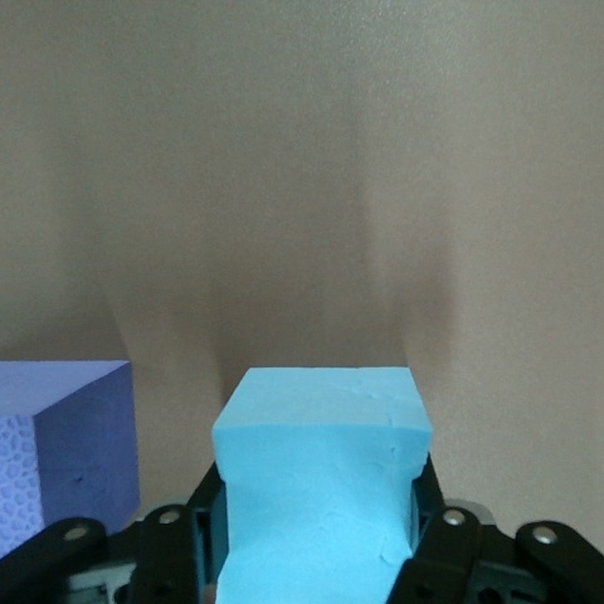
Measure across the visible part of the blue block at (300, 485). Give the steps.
True span ≈ 5.2 cm
Edges: (227, 485), (410, 485)
Apparent span = 410 − 227 = 183 px
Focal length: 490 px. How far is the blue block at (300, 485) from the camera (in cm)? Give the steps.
Distance from the camera = focal length × true span / apparent span = 490 × 5.2 / 183 = 13.9 cm
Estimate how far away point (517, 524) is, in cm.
19.7
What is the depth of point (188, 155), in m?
0.177
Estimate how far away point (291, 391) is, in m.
0.162
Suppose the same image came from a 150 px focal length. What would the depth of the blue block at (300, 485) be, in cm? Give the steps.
Distance from the camera = focal length × true span / apparent span = 150 × 5.2 / 183 = 4.3 cm
